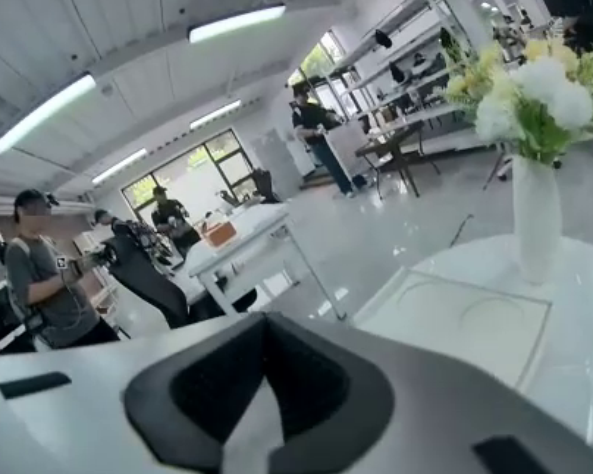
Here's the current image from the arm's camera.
Using depth, how far is the spot at pixel (138, 107) from the spot at pixel (138, 278), in meters?
Answer: My estimate is 2.96 m.
Please determine how far apart the spot at pixel (389, 226) and the spot at pixel (401, 203) are. (in meters)
Answer: Around 0.43 m, point to point.
Quick one: depth of the spot at pixel (206, 100), in meters?
Answer: The camera is 3.27 m from the spot at pixel (206, 100).
Of the spot at pixel (389, 226) and the spot at pixel (138, 107), which one is farther from the camera?
Answer: That would be the spot at pixel (138, 107).
Report the depth value at the spot at pixel (138, 278). (in meters)
Answer: The camera is 1.05 m from the spot at pixel (138, 278).
Compare the depth of the spot at pixel (128, 87) and the spot at pixel (100, 301). Which is farther?
Answer: The spot at pixel (100, 301) lies farther out.
Distance of the spot at pixel (401, 203) from the lens, in meters?
Answer: The camera is 2.23 m from the spot at pixel (401, 203).
